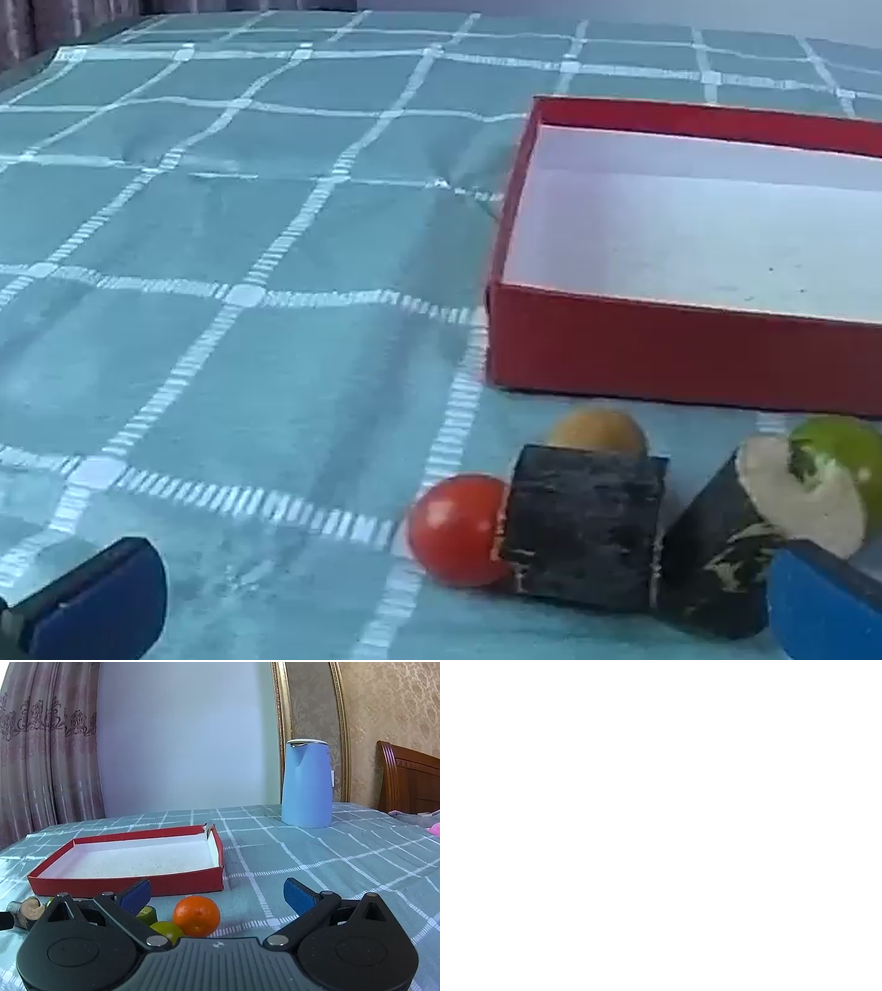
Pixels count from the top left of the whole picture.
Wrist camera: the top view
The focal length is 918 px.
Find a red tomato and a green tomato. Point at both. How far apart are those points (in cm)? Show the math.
Red tomato: at (456, 530), depth ≈ 19.7 cm
Green tomato: at (858, 465), depth ≈ 20.0 cm
Gap across the image ≈ 9.5 cm
Depth gap = 20.0 - 19.7 = 0.3 cm
Distance = sqrt(gap across the image^2 + depth gap^2) = sqrt(9.5^2 + 0.3^2) = 9.5 cm
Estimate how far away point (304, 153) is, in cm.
43.7
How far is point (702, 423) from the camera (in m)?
0.258
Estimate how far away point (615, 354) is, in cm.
25.5
